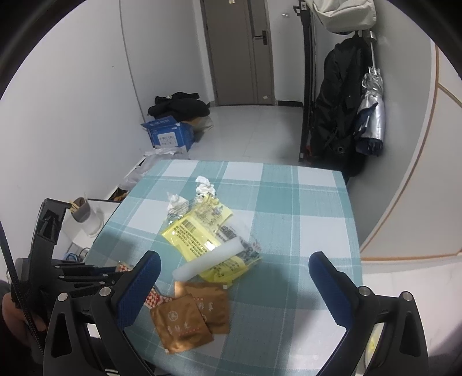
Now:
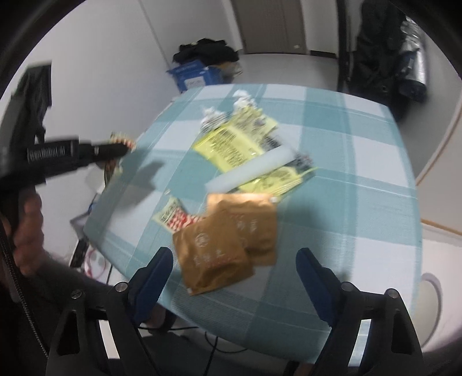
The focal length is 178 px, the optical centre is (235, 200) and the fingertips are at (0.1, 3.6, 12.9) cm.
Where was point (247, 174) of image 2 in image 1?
[204, 265]
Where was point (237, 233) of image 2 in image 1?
[199, 311]
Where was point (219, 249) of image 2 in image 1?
[186, 323]
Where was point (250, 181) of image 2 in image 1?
[207, 270]
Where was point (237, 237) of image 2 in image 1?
[199, 314]
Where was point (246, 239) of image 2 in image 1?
[206, 316]
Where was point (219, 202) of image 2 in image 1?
[183, 288]
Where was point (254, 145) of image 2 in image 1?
[211, 236]
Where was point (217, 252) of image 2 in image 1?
[185, 325]
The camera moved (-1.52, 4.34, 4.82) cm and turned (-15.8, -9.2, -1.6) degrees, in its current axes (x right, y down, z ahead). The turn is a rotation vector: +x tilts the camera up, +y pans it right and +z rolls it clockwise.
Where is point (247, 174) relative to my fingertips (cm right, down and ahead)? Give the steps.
Same point in image 1: (204, 265)
Lens distortion: too large to triangulate
Depth: about 17.0 cm
Right of the camera = (x - centre x) * depth / focal length = (247 - 235) * 17.0 / 178 = 1.1 cm
Down from the camera = (y - centre y) * depth / focal length = (174 - 200) * 17.0 / 178 = -2.5 cm
Offset = (right, down, depth) - fingertips = (1.1, -2.5, 17.0) - (0.1, 3.6, 12.9) = (1.0, -6.1, 4.1) cm
Would closing now pinch that exact spot? no
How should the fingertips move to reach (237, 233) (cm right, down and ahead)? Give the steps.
Same point in image 1: (199, 311)
Lens distortion: too large to triangulate
Depth: about 14.8 cm
Right of the camera = (x - centre x) * depth / focal length = (237 - 235) * 14.8 / 178 = 0.2 cm
Down from the camera = (y - centre y) * depth / focal length = (233 - 200) * 14.8 / 178 = 2.7 cm
Offset = (right, down, depth) - fingertips = (0.2, 2.7, 14.8) - (0.1, 3.6, 12.9) = (0.1, -0.9, 1.9) cm
Would closing now pinch that exact spot? no
